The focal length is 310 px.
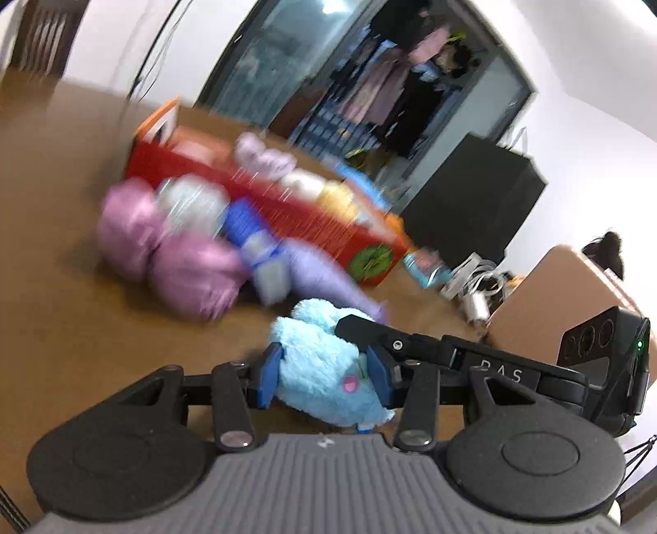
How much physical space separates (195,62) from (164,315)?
1814mm

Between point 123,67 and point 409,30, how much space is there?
219.5 cm

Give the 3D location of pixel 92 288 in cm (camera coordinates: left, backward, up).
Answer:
(15.2, -15.5, -0.9)

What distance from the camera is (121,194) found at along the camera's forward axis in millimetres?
154

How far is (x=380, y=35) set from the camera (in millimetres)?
2040

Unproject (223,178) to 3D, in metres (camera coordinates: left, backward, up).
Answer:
(0.089, -0.243, 0.082)

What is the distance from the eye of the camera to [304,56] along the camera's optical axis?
165.3 cm

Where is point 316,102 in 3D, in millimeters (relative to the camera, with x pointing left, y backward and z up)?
(63, -1503, 954)

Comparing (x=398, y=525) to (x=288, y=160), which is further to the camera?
(x=288, y=160)

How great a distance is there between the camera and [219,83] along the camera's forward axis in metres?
1.532

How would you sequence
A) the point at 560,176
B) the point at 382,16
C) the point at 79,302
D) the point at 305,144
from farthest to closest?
1. the point at 305,144
2. the point at 560,176
3. the point at 382,16
4. the point at 79,302

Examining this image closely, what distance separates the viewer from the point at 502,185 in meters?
0.536

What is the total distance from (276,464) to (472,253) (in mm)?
611

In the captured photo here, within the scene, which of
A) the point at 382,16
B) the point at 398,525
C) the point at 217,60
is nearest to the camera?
the point at 398,525

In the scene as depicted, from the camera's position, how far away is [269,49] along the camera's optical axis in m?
1.555

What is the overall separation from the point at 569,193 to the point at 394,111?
2.036 meters

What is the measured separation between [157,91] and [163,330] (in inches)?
72.02

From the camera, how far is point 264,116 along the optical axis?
1892 mm

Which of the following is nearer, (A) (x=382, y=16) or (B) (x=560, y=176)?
(A) (x=382, y=16)

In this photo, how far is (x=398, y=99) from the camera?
2.928 meters

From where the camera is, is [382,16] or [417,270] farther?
[382,16]

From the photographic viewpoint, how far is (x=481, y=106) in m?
2.120

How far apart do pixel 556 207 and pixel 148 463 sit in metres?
2.960
